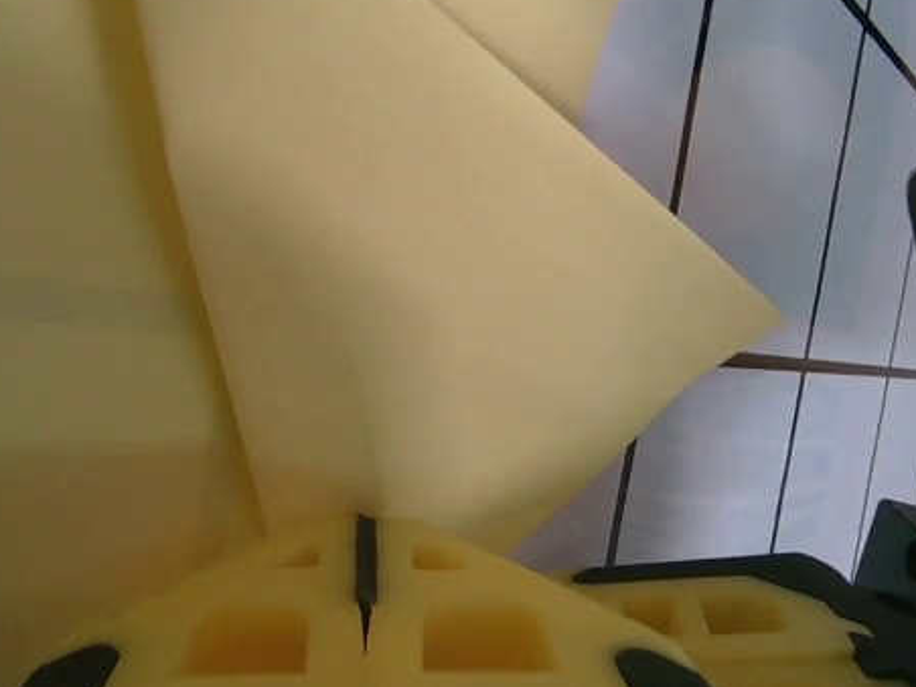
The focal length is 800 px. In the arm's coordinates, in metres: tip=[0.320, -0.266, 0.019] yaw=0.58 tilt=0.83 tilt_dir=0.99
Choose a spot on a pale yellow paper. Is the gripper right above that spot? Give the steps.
Pale yellow paper: pixel (454, 307)
Where the gripper would land: (306, 527)
Offset right in the picture: about 0.015 m
Offset up in the picture: about 0.027 m
Picture right, in the arm's axes = (cos(yaw), sin(yaw)) = (cos(0.58), sin(0.58)) = (0.836, 0.548)
Picture up, in the arm's axes = (-sin(yaw), cos(yaw)) = (-0.548, 0.836)
Move = offset right * picture right + offset up * picture up = 0.015 * (0.836, 0.548) + 0.027 * (-0.548, 0.836) = (-0.002, 0.031) m
New position = tip + move = (0.320, -0.266) + (-0.002, 0.031) = (0.318, -0.235) m
Length of the move = sqrt((-0.002)^2 + 0.031^2) = 0.031 m
Lined up (within 0.02 m)? 0.031 >= 0.02, so no
